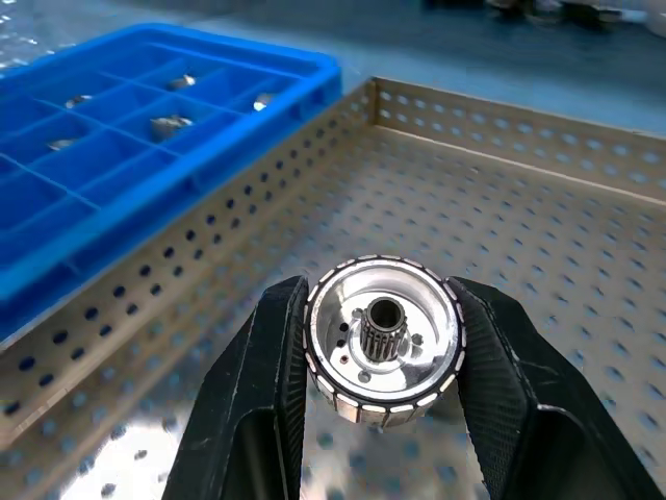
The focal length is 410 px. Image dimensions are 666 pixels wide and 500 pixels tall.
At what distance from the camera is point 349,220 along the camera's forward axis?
258mm

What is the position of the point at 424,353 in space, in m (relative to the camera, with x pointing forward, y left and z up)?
(0.082, -0.019, -0.020)

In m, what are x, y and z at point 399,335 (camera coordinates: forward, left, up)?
(0.081, -0.014, -0.016)

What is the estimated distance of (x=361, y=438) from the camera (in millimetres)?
164

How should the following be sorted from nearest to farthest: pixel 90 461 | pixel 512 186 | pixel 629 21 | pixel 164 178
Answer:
pixel 90 461 → pixel 164 178 → pixel 512 186 → pixel 629 21

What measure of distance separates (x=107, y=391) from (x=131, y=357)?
1.8cm

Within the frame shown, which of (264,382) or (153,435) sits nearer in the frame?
(264,382)

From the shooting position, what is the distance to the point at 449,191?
0.271m

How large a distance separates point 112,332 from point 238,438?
0.165m

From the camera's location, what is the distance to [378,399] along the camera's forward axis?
7.7cm

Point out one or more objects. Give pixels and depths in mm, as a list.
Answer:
- metal roller [383,343]: 80 mm

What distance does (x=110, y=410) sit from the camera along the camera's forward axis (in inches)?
6.99

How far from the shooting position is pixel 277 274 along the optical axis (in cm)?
22.9

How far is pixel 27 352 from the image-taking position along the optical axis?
16.2 cm

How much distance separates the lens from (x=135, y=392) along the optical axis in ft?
0.600

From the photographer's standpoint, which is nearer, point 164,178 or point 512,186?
point 164,178

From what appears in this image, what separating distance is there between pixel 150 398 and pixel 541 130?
0.282 meters

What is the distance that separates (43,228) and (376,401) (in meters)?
0.225
